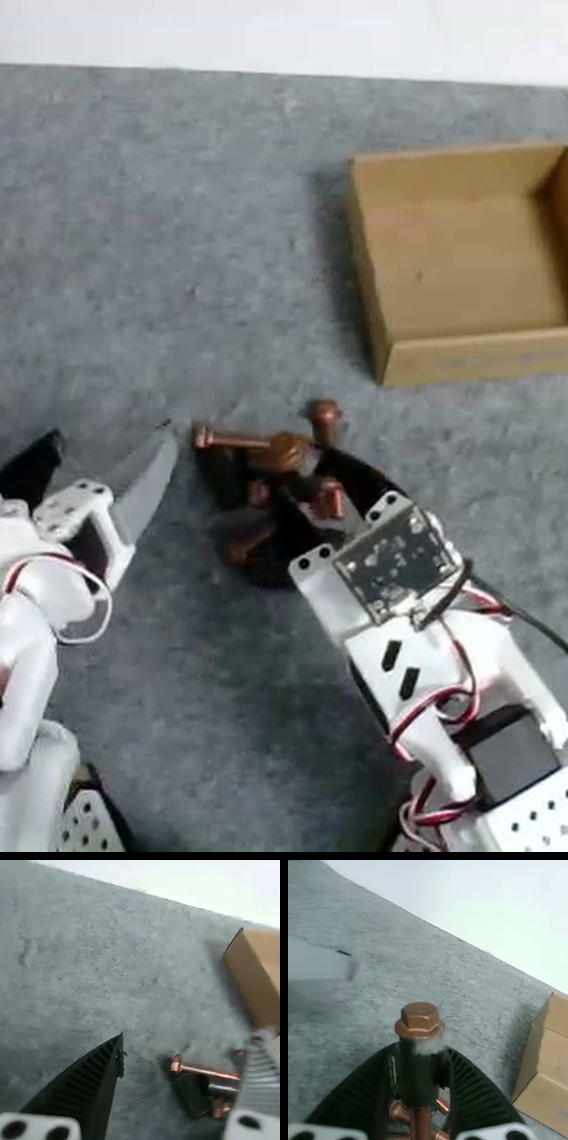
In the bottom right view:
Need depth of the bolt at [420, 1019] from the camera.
10.5 cm

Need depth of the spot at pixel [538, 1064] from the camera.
22.0 cm

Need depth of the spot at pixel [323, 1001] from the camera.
28.7 cm

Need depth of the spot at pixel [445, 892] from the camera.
48.1 cm

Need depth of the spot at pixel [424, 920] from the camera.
52.9 cm

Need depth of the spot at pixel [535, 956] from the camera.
43.8 cm

